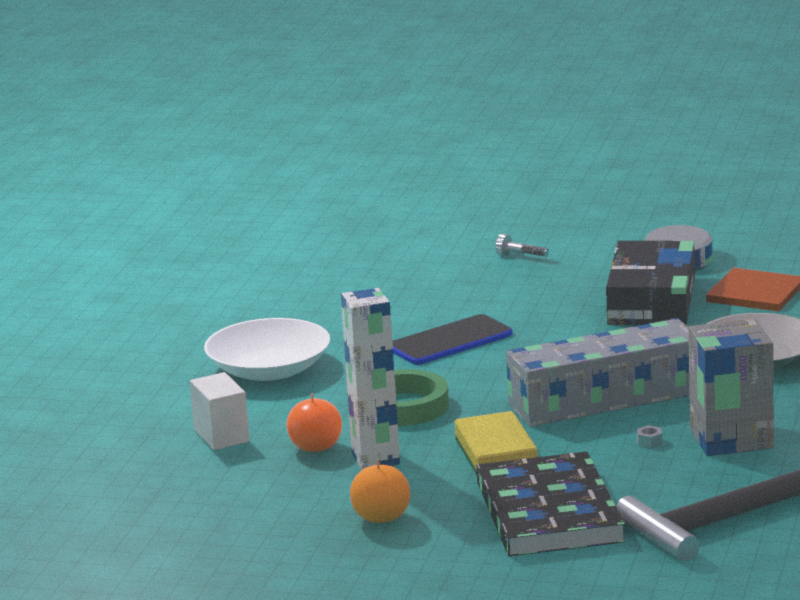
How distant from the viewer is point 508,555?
9.045ft

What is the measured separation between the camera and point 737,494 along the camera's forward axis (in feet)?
9.193

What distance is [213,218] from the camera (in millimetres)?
3713

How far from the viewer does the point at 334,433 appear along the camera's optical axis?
2.991m

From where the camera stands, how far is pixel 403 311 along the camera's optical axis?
3.370 metres

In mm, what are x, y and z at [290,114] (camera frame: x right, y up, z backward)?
(-163, 277, -4110)

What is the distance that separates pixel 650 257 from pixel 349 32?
126.0 centimetres

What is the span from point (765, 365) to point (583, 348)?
23.6cm

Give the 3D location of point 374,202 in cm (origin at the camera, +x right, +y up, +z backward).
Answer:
(-3.5, 13.2, -373.6)

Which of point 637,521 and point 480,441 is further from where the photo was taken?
point 480,441

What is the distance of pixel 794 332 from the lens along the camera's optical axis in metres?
3.206

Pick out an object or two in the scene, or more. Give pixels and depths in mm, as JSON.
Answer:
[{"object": "tile", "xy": [754, 289], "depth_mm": 3346}, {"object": "book", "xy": [549, 504], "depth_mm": 2813}]

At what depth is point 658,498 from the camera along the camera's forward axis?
2859 mm

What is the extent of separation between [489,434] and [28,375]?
608 mm

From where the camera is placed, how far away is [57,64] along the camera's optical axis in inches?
173.86

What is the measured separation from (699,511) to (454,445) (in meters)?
0.337

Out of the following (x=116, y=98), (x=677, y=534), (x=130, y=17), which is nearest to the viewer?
(x=677, y=534)

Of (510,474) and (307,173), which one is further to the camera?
(307,173)
